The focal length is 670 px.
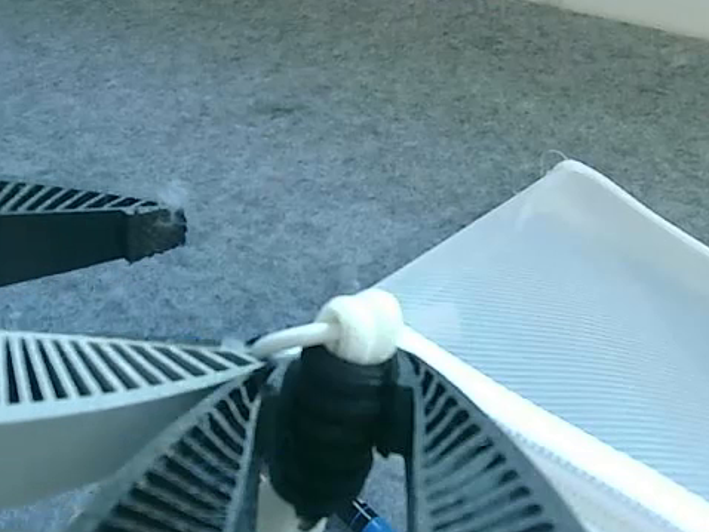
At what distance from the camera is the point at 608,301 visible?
0.30 m

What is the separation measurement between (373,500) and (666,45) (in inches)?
13.86

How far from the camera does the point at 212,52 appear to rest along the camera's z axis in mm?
470

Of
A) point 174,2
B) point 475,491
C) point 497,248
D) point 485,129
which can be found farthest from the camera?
point 174,2

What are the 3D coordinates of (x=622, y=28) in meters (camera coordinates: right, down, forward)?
(0.182, -0.161, 0.446)

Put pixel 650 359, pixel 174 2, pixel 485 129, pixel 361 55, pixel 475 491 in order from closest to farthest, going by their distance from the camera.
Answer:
pixel 475 491 < pixel 650 359 < pixel 485 129 < pixel 361 55 < pixel 174 2

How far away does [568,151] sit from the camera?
369 mm

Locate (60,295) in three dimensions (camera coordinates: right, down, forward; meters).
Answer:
(-0.145, 0.014, 0.335)

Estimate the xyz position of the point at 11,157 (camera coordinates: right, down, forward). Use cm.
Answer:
(-20.8, -6.6, 41.1)

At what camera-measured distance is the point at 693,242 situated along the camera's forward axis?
0.32 meters

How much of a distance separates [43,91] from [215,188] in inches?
6.81

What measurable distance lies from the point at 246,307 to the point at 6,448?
21.4cm

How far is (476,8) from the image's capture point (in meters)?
0.48

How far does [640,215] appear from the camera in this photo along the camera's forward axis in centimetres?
33.3

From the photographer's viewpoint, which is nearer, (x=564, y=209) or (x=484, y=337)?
(x=484, y=337)

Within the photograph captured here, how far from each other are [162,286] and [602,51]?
313 millimetres

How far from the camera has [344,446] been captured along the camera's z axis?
0.389 feet

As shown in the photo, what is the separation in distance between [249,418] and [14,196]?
0.295 feet

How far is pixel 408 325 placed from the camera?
29.0 centimetres

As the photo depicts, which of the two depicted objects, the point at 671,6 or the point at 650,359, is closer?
the point at 650,359

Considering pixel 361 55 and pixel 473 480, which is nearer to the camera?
pixel 473 480

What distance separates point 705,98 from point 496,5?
166 millimetres

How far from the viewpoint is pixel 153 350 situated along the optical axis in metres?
0.12
